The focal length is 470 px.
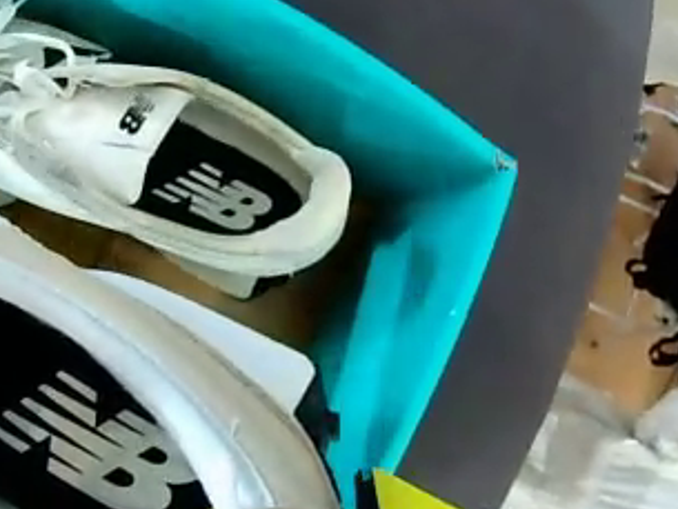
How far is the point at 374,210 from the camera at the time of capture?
311 mm

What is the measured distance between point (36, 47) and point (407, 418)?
0.777 ft

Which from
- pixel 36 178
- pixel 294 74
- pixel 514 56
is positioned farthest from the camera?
pixel 514 56

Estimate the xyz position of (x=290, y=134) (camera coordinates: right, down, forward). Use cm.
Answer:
(-2.2, -5.5, 20.9)

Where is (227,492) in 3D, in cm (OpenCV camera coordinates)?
(-1.8, 3.8, 6.8)

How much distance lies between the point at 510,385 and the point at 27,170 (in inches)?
14.72

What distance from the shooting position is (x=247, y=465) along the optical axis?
7.1 centimetres

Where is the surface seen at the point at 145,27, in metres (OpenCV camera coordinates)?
(-0.097, -0.117, 0.205)

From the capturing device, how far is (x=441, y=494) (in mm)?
346

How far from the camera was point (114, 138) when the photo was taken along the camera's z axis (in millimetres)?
171

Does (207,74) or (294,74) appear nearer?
(294,74)

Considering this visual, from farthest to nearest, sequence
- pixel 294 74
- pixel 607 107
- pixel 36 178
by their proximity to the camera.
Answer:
pixel 607 107 > pixel 294 74 > pixel 36 178

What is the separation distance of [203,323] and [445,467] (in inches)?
11.78

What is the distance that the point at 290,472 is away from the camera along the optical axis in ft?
0.245

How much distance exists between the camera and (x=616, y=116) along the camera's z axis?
426mm

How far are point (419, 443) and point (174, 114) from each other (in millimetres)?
289

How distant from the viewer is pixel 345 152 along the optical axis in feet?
0.834

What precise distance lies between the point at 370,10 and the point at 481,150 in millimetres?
203

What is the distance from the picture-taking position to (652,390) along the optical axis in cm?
156.1

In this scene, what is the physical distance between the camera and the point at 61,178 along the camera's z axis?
0.167 m

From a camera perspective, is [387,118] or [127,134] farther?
[387,118]

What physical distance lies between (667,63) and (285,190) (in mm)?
1049

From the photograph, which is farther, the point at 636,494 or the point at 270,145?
the point at 636,494
